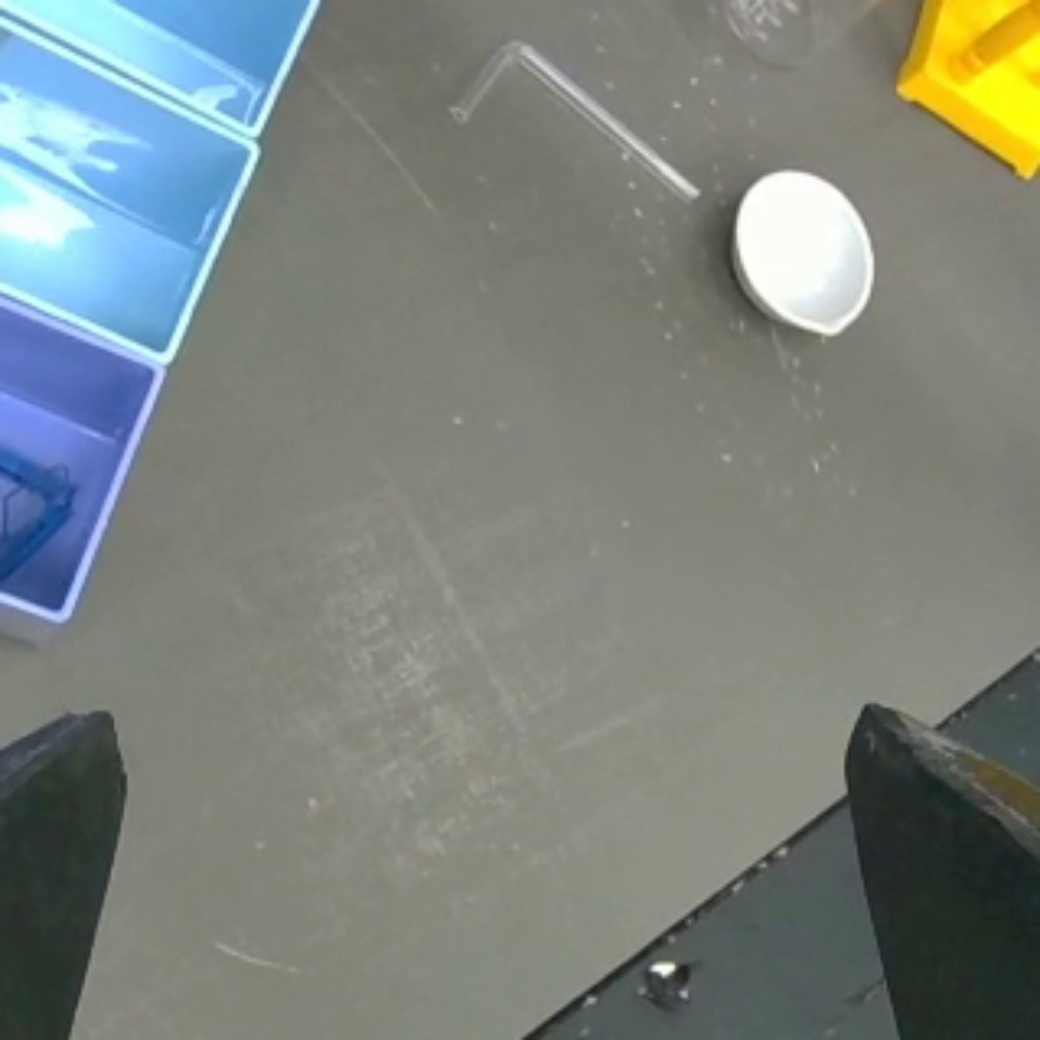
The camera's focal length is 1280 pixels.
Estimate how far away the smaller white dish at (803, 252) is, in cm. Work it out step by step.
Real size: about 6.2 cm
Edges: (803, 174), (803, 327)
Size in pixels = 327 - 174 = 153 px
Distance from the camera = focal length * real size / size in pixels = 1280 * 6.2 / 153 = 51.9 cm
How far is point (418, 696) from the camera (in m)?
0.425
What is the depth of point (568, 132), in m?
0.492
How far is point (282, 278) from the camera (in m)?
0.435
